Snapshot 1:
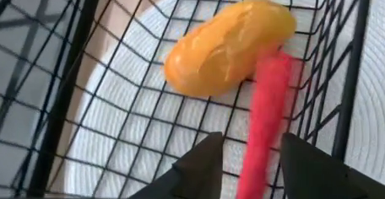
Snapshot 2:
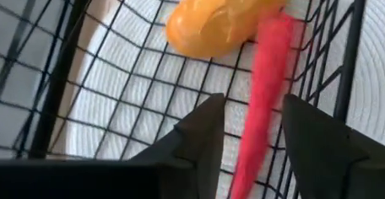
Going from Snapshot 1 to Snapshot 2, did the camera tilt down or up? down
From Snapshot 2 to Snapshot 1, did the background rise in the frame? no
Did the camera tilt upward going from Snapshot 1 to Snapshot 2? no
